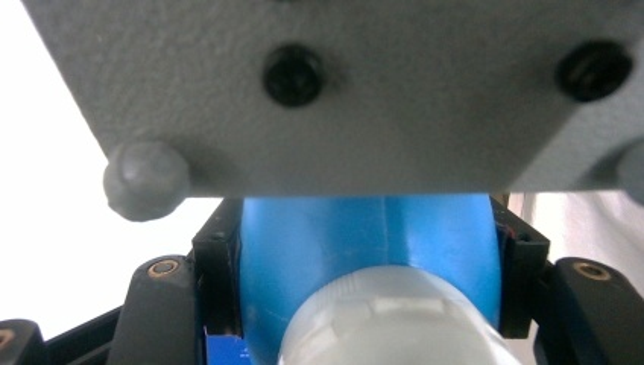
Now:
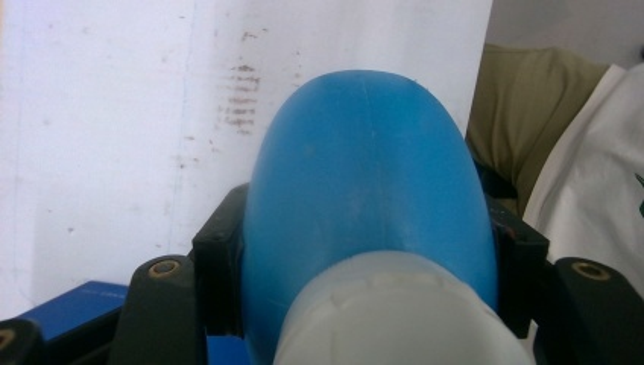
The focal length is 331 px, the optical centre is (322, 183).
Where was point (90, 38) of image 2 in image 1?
[21, 73]
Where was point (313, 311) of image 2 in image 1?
moved
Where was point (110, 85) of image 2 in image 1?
[53, 123]
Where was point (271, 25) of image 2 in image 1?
hidden
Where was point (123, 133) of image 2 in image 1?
[77, 172]
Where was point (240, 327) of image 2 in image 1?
on the gripper
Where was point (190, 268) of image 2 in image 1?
on the gripper
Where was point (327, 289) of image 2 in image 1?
moved
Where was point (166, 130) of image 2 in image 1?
hidden
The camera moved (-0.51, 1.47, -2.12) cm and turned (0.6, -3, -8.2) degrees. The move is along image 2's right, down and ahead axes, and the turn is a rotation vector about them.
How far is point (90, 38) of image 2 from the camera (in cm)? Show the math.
Same point in image 1: (21, 73)
Lens distortion: small
Without the rotation = (21, 73) rotated by (-0.6, 3, 8.2) degrees = (70, 43)
Parallax in x = 70 - 90 = -20 px
Pixels from centre = 70 - 322 = -252 px
Depth = (focal length * move right - pixels from centre * move ahead) / parallax = (331 * (-0.51) - (-252) * (-2.12)) / (-20) = (-168.81 - 534.24) / (-20) = -703.05 / (-20) = 35.2 cm
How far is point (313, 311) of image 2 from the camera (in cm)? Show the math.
Same point in image 1: it moved, so can't triangulate
Estimated depth ≈ 5.5 cm
